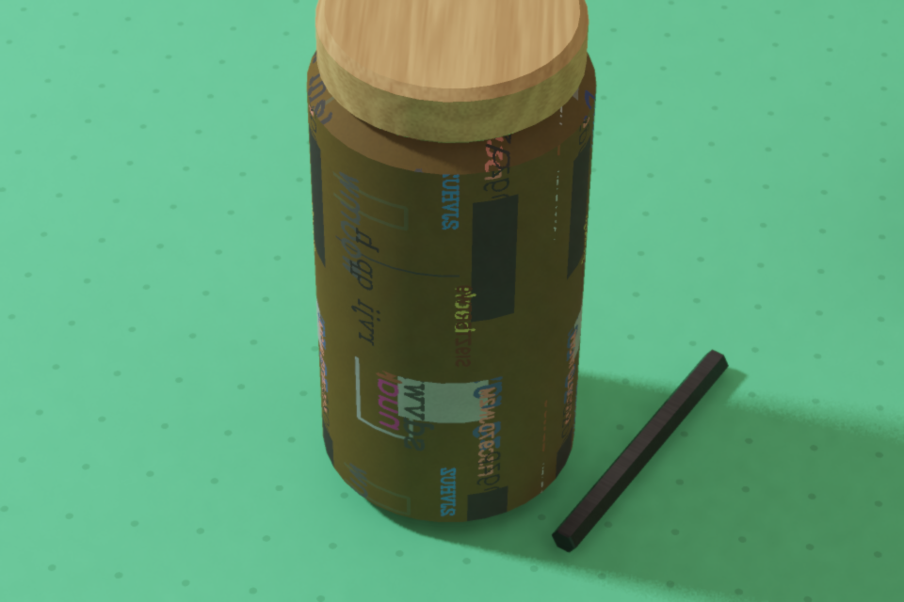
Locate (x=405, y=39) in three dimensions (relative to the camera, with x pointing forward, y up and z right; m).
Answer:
(0.507, 0.056, -0.010)

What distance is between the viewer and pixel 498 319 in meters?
0.539

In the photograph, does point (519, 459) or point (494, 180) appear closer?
point (494, 180)

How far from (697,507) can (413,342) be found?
0.099m

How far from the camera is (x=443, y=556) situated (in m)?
0.586

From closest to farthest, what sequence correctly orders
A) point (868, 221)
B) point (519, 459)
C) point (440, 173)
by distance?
point (440, 173), point (519, 459), point (868, 221)

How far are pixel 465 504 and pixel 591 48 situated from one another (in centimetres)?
20.2

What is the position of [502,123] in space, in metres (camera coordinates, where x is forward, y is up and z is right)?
(0.502, 0.038, 0.011)

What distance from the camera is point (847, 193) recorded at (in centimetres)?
68.4

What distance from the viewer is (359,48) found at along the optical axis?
504 mm

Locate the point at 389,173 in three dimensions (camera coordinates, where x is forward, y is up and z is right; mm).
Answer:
(509, 28, -14)

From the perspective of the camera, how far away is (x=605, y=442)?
61.4 cm

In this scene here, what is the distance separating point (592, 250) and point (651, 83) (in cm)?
7.8

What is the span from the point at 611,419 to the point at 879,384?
74 millimetres

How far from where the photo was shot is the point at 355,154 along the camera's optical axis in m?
0.512

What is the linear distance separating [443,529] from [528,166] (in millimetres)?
121

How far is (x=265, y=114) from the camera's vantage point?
70.8cm

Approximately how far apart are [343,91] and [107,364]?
15.6cm

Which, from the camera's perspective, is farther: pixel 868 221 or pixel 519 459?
pixel 868 221

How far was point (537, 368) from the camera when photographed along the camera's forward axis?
1.831ft

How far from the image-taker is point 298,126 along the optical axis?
2.310ft

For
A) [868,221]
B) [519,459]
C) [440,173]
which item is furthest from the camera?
[868,221]
